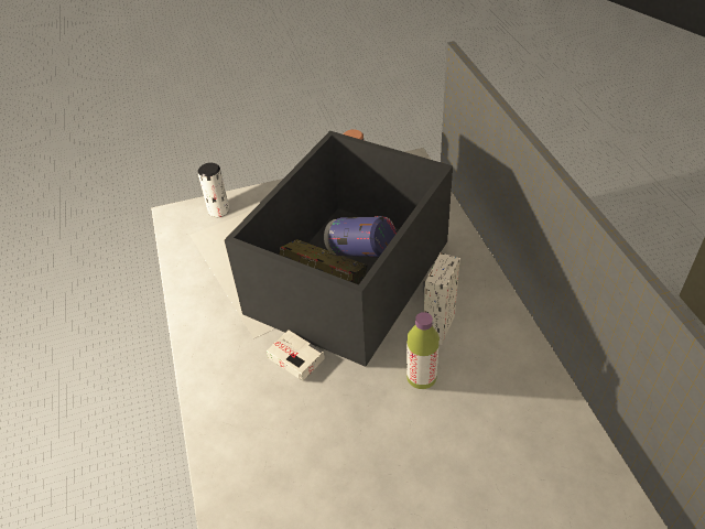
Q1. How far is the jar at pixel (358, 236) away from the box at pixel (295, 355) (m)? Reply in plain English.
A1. roughly 0.27 m

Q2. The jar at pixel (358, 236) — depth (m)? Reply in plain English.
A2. Estimated at 1.36 m.

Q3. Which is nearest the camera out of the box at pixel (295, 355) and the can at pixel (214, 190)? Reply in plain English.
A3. The box is closer.

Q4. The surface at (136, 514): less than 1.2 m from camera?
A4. No.

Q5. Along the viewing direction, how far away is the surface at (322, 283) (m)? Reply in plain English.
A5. Around 1.25 m.

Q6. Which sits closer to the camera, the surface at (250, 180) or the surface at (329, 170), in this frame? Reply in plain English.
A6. The surface at (329, 170) is closer to the camera.

